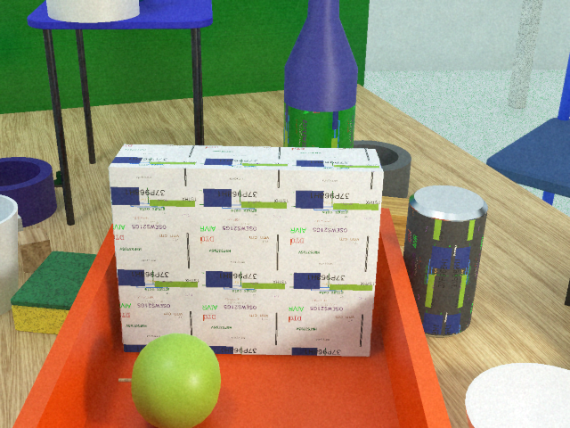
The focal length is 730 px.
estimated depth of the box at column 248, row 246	22.5 inches
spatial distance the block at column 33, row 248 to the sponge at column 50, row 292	4.1 inches
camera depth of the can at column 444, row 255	23.8 inches
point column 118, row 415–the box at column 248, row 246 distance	6.3 inches
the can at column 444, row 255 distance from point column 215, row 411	8.8 inches
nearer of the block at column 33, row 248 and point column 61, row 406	point column 61, row 406
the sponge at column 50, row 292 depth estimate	25.2 inches
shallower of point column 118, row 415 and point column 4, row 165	point column 118, row 415
